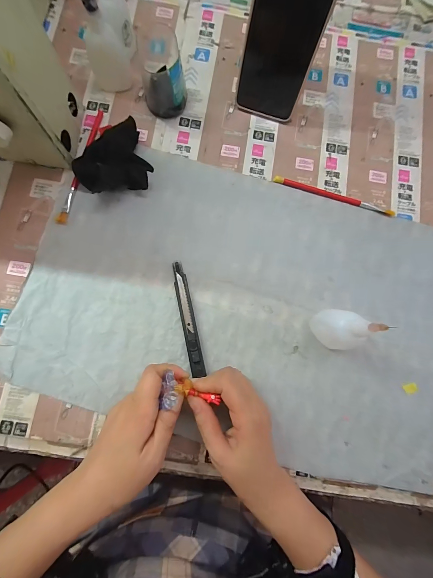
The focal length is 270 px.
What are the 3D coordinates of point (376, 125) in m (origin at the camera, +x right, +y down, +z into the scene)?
(0.213, -0.218, 0.353)

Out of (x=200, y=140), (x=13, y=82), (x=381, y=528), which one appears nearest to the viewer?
(x=13, y=82)

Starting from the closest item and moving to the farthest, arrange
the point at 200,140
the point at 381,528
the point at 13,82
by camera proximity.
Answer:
the point at 13,82 < the point at 200,140 < the point at 381,528

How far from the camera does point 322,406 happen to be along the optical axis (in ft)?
0.953

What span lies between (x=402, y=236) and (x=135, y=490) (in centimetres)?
39.0

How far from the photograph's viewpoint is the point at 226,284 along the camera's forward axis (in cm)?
30.5

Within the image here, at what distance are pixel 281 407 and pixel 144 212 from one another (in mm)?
272

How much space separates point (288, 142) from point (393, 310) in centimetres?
24.5

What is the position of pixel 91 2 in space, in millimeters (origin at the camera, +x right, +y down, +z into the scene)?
(-123, -281, 260)

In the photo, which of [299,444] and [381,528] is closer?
[299,444]

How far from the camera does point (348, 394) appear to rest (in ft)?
0.970

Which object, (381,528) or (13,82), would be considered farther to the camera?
(381,528)

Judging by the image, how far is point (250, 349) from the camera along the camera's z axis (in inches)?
11.65

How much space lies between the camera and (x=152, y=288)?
300 millimetres

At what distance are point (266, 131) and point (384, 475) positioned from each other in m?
0.422

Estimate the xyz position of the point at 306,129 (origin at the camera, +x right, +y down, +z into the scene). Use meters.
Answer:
(0.117, -0.209, 0.347)

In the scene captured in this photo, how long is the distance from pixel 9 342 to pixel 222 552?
32.0 centimetres

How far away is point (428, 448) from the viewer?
11.17 inches

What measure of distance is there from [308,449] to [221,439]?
0.115m

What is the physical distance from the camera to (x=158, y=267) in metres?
0.305

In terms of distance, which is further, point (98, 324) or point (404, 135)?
point (404, 135)

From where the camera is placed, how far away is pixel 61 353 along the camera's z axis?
0.281m

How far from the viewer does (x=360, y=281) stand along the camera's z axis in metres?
0.315
